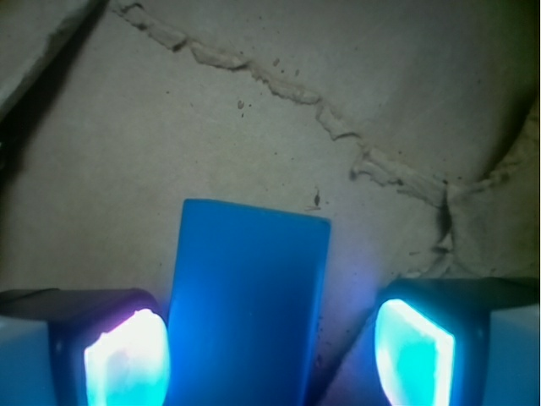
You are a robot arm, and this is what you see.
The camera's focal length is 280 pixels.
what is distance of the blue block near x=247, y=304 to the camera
I'd say 65 millimeters.
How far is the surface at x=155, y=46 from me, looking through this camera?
70 millimeters.
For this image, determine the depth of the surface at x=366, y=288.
Roughly 64 millimeters.
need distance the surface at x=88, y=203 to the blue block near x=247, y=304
~47 millimeters
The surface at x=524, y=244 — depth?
Close to 60 millimeters.
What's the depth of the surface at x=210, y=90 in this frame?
Roughly 69 millimeters from the viewpoint.
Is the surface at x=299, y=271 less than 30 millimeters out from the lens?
No.
